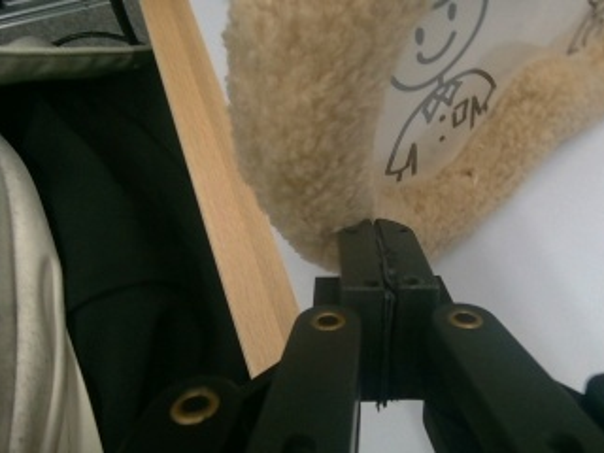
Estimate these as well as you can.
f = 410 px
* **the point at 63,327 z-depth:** 7.6 inches.
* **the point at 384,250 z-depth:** 3.7 inches.
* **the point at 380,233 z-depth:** 4.2 inches.
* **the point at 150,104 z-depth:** 10.4 inches.
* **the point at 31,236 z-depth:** 7.8 inches.
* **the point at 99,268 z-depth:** 8.1 inches.
